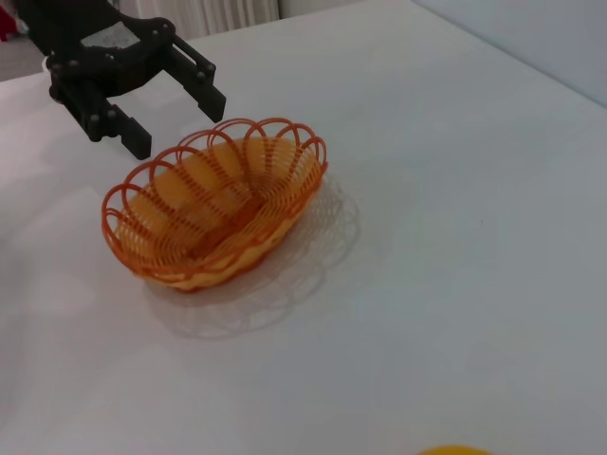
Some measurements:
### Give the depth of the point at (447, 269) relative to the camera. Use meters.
0.367 meters.

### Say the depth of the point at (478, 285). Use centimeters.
35.5 centimeters.

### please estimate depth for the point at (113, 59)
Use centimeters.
35.5 centimeters.

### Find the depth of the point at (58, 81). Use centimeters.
35.0 centimeters.

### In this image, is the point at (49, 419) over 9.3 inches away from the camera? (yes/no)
Yes.

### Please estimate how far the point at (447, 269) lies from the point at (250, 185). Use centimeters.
16.1 centimeters.

